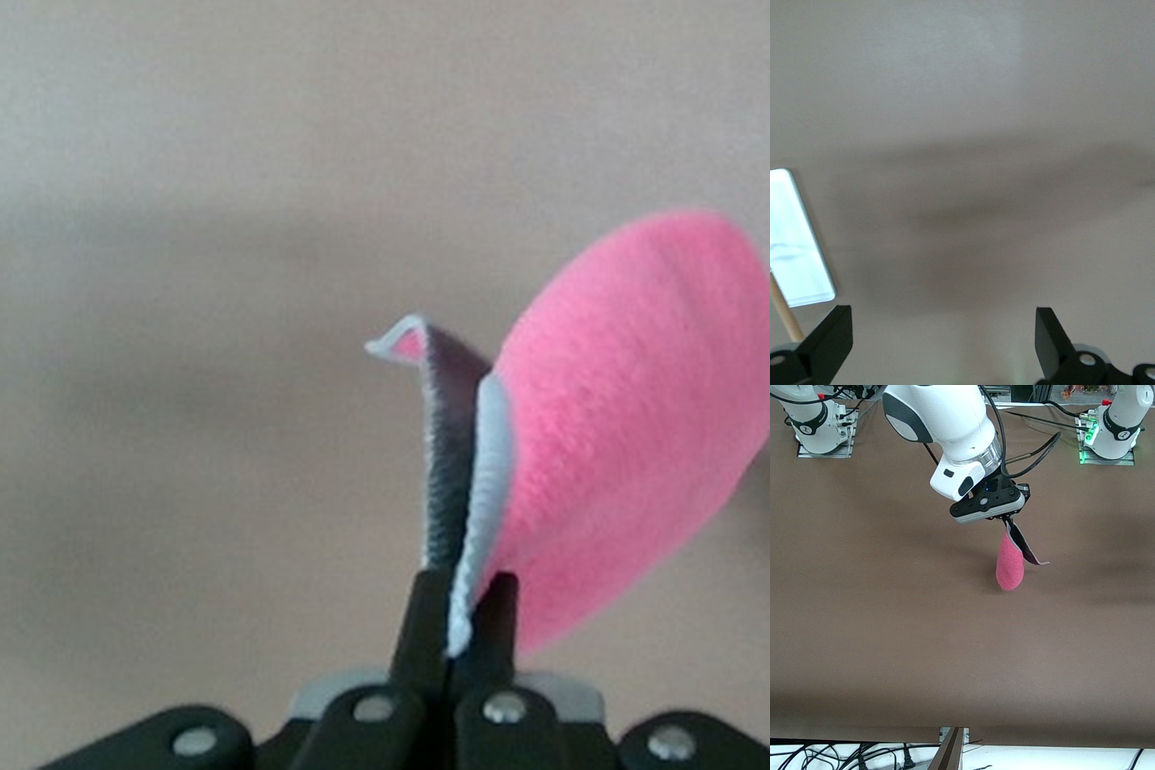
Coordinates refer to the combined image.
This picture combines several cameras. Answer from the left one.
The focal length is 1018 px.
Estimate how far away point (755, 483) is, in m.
0.514
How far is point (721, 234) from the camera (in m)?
0.243
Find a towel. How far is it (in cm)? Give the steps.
Pixel: (642, 415)
Edges: (538, 297), (653, 564)
Size in the image = √((653 - 538)² + (564 - 297)²) = 291 px
True size ≈ 5.8 cm
Distance from the camera = focal length × true size / size in the image = 1018 × 5.8 / 291 = 20.3 cm
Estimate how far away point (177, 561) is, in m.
0.646
